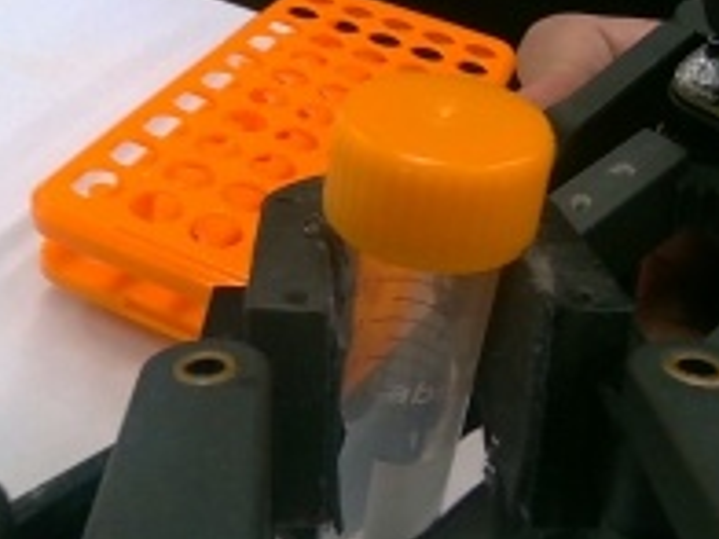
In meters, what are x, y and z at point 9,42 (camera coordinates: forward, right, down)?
(0.412, -0.188, -0.122)

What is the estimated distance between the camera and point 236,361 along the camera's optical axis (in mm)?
74

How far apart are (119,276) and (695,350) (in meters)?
0.222

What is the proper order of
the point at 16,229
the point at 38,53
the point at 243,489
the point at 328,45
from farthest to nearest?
the point at 38,53 → the point at 328,45 → the point at 16,229 → the point at 243,489

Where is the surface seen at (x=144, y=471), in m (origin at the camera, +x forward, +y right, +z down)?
(0.061, -0.017, 0.015)

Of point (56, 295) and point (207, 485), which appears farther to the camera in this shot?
point (56, 295)

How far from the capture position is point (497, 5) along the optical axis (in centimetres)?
97.7

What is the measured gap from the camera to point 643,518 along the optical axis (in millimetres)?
76

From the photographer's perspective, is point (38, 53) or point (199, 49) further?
point (199, 49)

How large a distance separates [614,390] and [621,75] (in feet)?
0.282

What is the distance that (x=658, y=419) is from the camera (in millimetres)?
68

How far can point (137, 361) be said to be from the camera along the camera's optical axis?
0.892ft

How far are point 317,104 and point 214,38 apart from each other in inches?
6.20

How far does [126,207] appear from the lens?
0.842 ft

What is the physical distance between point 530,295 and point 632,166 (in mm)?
65

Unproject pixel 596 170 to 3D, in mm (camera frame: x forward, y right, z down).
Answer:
(138, 40, -17)

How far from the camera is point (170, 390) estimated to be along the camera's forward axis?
0.070 meters

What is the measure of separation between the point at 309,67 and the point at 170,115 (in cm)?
7.7

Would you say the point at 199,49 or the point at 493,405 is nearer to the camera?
the point at 493,405

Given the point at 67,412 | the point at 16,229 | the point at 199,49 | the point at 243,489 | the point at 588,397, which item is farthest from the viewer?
the point at 199,49

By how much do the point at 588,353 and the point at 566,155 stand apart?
0.238 feet

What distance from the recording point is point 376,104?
80mm

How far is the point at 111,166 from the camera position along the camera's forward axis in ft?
0.890
